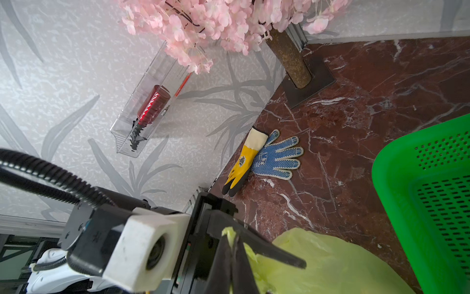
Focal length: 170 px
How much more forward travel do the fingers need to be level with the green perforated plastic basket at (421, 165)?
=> I'd say 7.0 inches.
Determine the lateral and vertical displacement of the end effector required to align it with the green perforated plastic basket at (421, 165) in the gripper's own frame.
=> You'd move 12.8 inches to the right and 2.5 inches down.
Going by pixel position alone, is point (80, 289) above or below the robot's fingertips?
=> Point (80, 289) appears below the robot's fingertips in the image.
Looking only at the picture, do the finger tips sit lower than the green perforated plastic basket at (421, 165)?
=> Yes.
